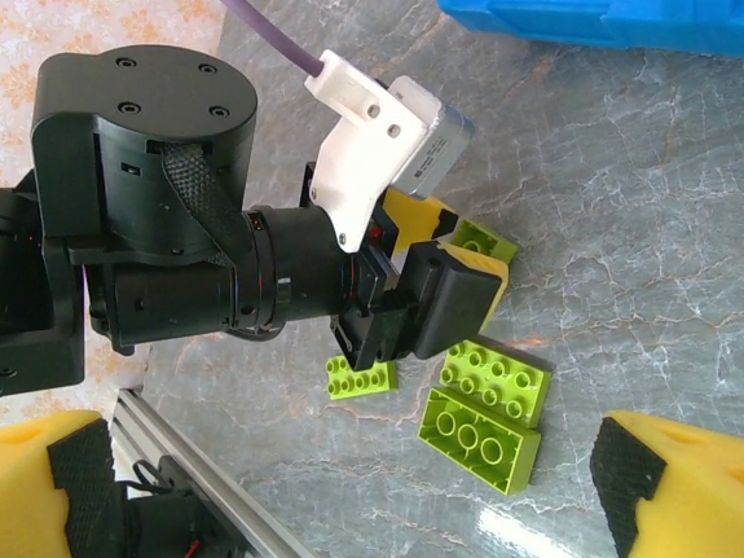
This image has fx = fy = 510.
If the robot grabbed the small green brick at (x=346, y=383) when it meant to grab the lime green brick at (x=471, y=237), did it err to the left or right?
Left.

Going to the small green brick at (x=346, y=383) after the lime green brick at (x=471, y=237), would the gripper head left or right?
Left.

